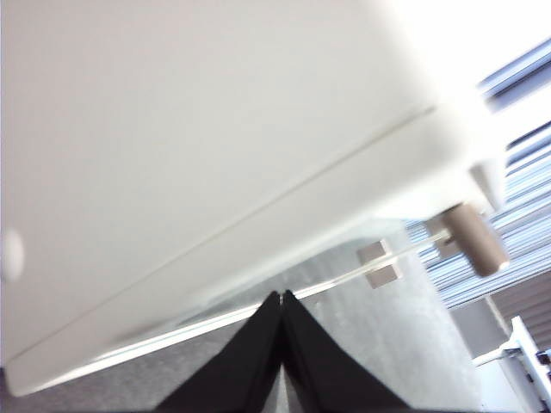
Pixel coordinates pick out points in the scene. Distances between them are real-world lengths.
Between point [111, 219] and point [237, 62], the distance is 2 inches.
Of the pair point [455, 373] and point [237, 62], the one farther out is point [455, 373].
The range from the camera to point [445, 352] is 30 inches.
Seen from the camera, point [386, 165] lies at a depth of 3 inches.
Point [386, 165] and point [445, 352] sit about 31 inches from each other.
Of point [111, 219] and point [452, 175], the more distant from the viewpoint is point [111, 219].
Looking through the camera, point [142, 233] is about 4 inches away.
